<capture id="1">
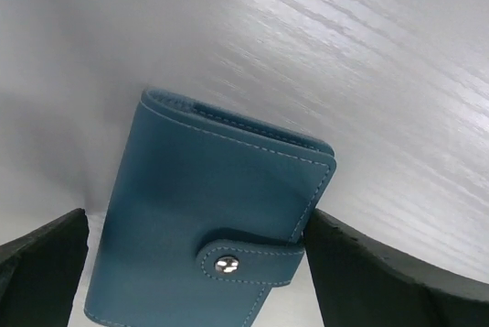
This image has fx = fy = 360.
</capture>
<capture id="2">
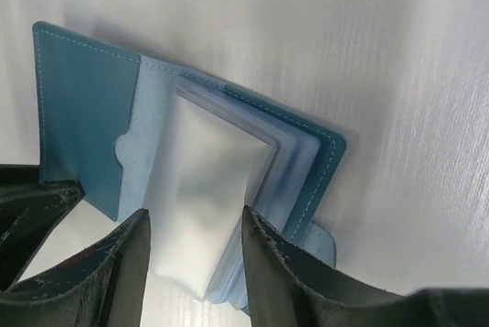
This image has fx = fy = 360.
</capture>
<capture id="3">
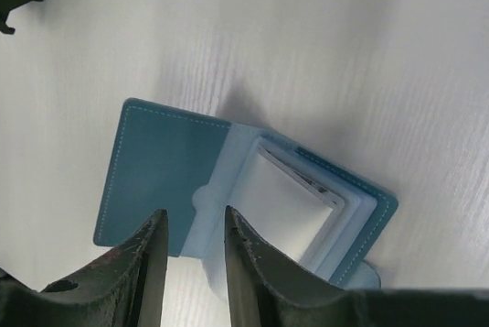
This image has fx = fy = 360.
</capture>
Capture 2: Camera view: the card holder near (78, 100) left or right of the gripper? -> Left, that's it.
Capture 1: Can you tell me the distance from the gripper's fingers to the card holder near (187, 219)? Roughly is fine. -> Looks like 23 millimetres.
